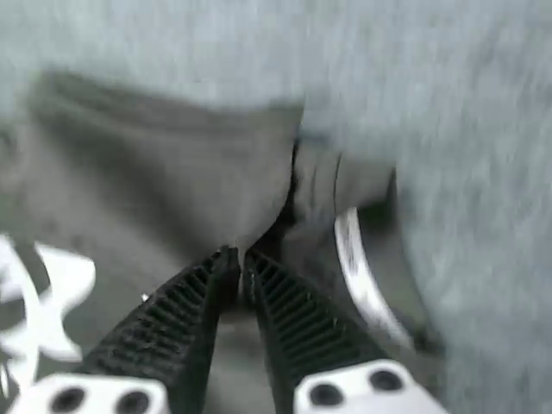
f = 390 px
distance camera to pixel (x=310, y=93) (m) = 0.17
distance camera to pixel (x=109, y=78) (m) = 0.18
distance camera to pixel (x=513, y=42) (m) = 0.15
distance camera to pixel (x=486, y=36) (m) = 0.16
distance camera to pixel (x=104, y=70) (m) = 0.18
